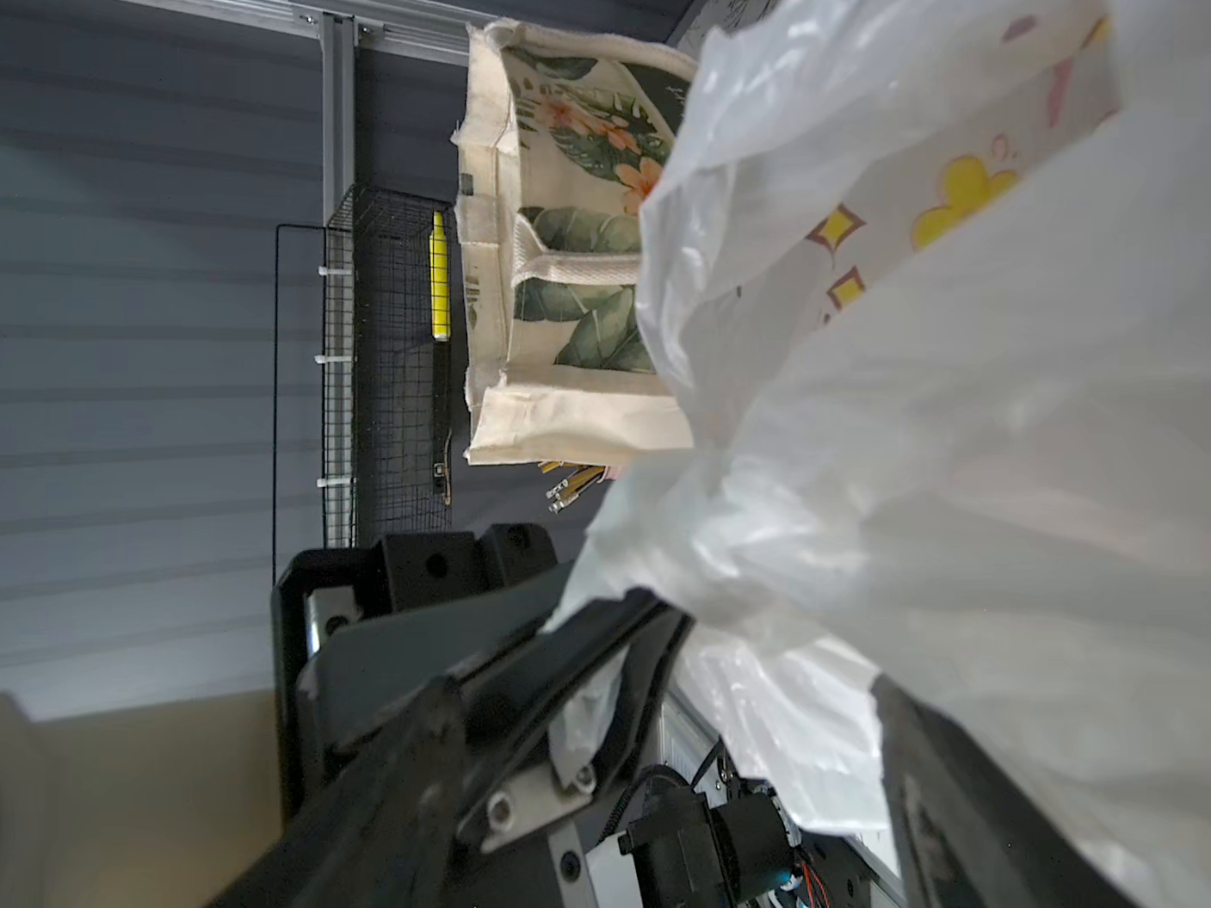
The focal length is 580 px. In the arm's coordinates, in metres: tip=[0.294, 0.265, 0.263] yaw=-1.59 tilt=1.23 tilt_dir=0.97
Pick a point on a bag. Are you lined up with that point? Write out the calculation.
Bag: at (571, 124)
Where the gripper would land if lowered straight down: (669, 709)
Offset right in the picture ≈ -0.220 m
Offset up in the picture ≈ 0.201 m
Picture right, in the arm's axes = (cos(yaw), sin(yaw)) = (cos(-1.59), sin(-1.59)) = (-0.019, -1.000)
Picture up, in the arm's axes = (-sin(yaw), cos(yaw)) = (1.000, -0.019)
Move = offset right × picture right + offset up × picture up = -0.220 × (-0.019, -1.000) + 0.201 × (1.000, -0.019) = (0.205, 0.216) m
Goal = tip + move = (0.294, 0.265) + (0.205, 0.216) = (0.499, 0.481) m
Distance to move = √(0.205² + 0.216²) = 0.298 m
Lined up (within 0.02 m)? 0.298 ≥ 0.02, so no
